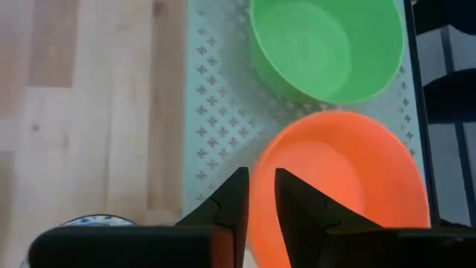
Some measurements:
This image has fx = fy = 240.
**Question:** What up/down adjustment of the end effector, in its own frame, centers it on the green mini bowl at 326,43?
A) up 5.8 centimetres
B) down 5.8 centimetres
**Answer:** A)

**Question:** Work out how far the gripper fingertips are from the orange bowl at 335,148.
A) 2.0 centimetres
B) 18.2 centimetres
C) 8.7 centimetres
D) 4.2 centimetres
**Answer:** C)

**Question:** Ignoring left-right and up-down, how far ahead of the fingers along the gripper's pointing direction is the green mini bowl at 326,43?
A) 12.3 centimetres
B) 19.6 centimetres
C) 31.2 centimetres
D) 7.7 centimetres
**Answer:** A)

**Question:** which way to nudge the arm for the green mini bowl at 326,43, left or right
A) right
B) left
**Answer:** A)

